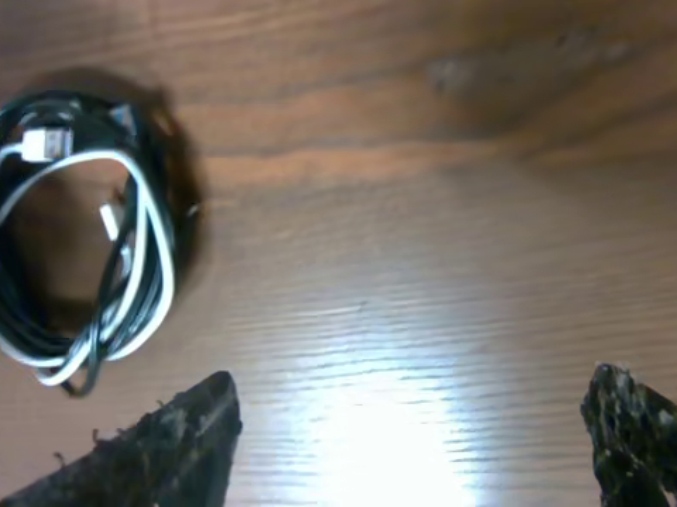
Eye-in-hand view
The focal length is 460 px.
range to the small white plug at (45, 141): 20.7 cm.
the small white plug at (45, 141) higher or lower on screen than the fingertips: Higher.
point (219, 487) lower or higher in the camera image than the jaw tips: Lower.
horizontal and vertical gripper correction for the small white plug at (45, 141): Left by 16.4 cm, then up by 3.1 cm.
